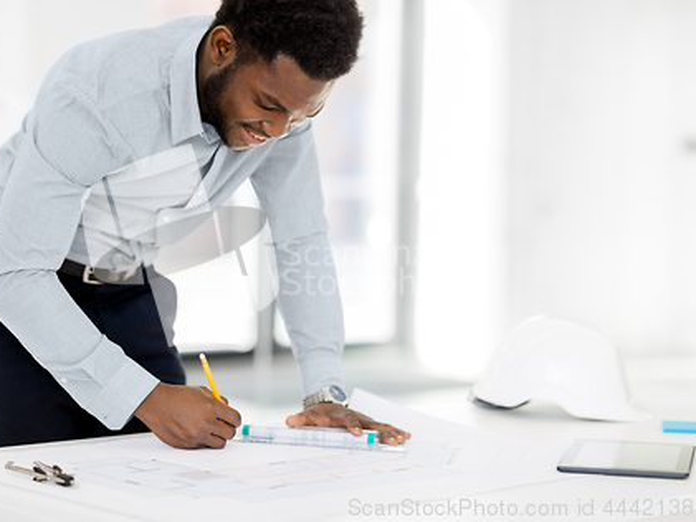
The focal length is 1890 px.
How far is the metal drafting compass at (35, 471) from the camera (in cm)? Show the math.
Edge pixels: (5, 463), (74, 480)
Actual size ≈ 11.2 cm
Apparent size = √((74 − 5)² + (480 − 463)²) = 71 px
Depth = focal length × actual size ÷ apparent size = 1890 × 11.2 ÷ 71 = 298.1 cm
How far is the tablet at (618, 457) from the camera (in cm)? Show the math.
Edge pixels: (562, 457), (692, 463)
Actual size ≈ 22.0 cm
Apparent size = √((692 − 562)² + (463 − 457)²) = 130 px
Depth = focal length × actual size ÷ apparent size = 1890 × 22.0 ÷ 130 = 319.8 cm
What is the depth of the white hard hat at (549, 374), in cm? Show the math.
Edge pixels: (471, 393), (648, 416)
Actual size ≈ 35.4 cm
Apparent size = √((648 − 471)² + (416 − 393)²) = 178 px
Depth = focal length × actual size ÷ apparent size = 1890 × 35.4 ÷ 178 = 375.9 cm
